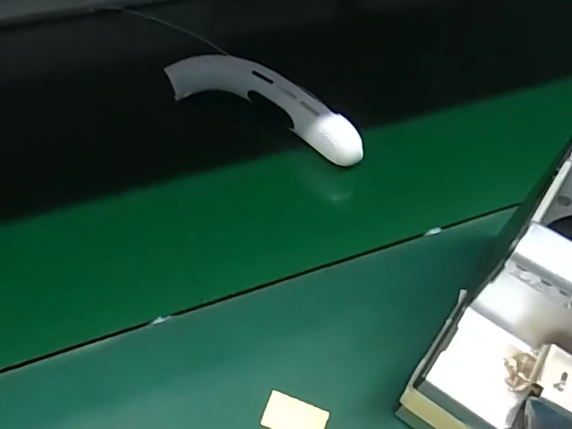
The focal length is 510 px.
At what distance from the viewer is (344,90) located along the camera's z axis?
1.541 m

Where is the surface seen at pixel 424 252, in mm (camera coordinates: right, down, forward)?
(112, 31, 412)

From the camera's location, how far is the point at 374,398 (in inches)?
13.71

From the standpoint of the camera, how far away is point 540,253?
0.255 meters

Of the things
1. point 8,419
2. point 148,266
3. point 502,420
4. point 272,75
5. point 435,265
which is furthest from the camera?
point 148,266

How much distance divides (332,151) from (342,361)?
0.188 m

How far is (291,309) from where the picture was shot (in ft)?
1.241

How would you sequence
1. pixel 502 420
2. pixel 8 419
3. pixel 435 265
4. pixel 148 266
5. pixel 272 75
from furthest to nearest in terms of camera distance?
pixel 148 266 → pixel 272 75 → pixel 435 265 → pixel 8 419 → pixel 502 420

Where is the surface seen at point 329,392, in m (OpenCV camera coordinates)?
(0.030, 0.122, 0.350)

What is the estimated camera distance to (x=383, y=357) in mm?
363

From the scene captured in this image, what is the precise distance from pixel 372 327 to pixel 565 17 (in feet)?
2.666

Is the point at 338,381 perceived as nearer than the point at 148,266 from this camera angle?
Yes

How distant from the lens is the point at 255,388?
34.7 cm

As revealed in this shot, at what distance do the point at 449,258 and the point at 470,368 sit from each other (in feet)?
0.378

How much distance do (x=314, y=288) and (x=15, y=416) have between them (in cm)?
22.1

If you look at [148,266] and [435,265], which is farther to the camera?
[148,266]

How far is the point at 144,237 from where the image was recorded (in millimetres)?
524

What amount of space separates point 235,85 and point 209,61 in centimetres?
3.2

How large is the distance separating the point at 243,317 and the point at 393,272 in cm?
12.2

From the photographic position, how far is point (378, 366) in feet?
1.181

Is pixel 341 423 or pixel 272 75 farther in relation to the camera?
pixel 272 75

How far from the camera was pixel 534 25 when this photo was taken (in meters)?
0.917

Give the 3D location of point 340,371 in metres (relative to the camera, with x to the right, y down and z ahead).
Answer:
(0.038, 0.110, 0.357)
